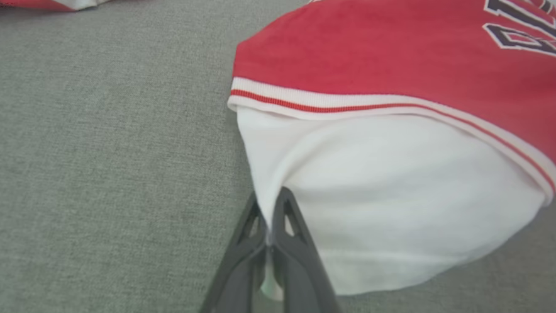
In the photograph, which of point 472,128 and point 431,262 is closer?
point 431,262

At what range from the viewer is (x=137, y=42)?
204 millimetres

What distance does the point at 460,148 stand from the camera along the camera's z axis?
0.15 meters

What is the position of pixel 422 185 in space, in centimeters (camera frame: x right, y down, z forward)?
(6.6, 1.3, 14.0)

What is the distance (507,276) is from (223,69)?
7.34 inches

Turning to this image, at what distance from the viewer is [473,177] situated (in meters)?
0.14

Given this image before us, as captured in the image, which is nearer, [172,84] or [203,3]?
[172,84]

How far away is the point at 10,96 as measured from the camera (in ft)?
0.52

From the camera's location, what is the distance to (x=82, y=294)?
0.349 feet

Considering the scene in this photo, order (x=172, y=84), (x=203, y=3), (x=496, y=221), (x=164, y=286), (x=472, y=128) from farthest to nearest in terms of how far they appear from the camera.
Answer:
(x=203, y=3) > (x=172, y=84) > (x=472, y=128) > (x=496, y=221) > (x=164, y=286)

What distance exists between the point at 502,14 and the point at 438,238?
0.16 m

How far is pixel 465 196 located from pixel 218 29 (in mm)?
190

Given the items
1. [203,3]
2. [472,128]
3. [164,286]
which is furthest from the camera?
[203,3]

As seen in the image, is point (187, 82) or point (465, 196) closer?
point (465, 196)

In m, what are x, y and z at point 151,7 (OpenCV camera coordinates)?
(-0.097, -0.114, 0.240)

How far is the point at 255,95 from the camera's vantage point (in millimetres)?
174

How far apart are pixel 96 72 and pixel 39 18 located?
3.35 inches

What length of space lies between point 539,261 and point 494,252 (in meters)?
0.02

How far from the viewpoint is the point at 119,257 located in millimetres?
116

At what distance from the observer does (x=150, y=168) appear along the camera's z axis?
143mm

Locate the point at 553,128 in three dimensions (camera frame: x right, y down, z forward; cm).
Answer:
(14.5, -1.5, 16.2)

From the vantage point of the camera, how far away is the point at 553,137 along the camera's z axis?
16.0 centimetres
